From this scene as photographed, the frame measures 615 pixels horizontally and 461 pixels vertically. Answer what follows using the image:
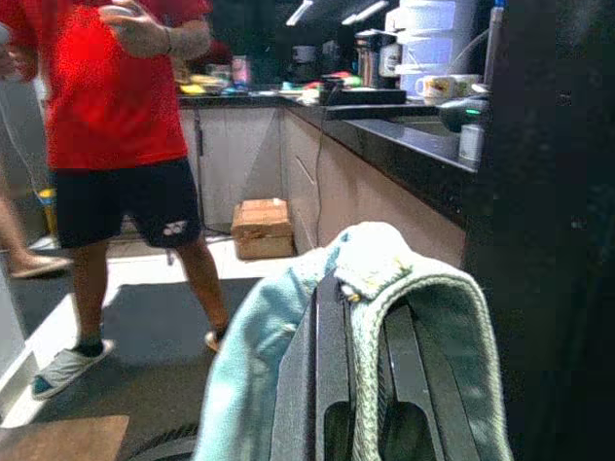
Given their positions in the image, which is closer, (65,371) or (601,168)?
(601,168)

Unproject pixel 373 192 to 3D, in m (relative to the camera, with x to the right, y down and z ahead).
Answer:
(0.129, -0.076, 0.781)

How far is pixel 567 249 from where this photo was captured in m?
0.20

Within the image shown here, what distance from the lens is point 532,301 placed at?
0.22 meters

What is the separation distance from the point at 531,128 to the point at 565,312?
9.9cm

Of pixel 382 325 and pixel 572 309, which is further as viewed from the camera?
pixel 572 309

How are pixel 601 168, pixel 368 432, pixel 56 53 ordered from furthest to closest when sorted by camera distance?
pixel 56 53 > pixel 601 168 > pixel 368 432

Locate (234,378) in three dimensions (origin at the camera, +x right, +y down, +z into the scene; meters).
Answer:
(-0.021, 0.042, 0.113)

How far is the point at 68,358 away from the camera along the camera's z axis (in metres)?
1.27

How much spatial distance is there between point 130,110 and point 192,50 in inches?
9.54

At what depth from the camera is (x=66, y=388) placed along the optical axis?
4.016 ft

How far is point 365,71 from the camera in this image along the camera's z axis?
156.8 cm

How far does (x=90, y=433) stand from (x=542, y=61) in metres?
1.28

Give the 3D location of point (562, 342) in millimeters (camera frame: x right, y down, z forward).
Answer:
(131, 58, 204)

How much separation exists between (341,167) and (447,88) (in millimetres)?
401

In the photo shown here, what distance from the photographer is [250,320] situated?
114mm

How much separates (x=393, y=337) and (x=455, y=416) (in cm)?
1.7

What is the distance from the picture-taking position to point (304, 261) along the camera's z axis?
0.383 ft

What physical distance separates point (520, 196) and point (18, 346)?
1455mm

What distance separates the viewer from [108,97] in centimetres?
97.2

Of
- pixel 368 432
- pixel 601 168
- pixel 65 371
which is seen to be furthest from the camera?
pixel 65 371

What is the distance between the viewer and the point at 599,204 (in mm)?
177
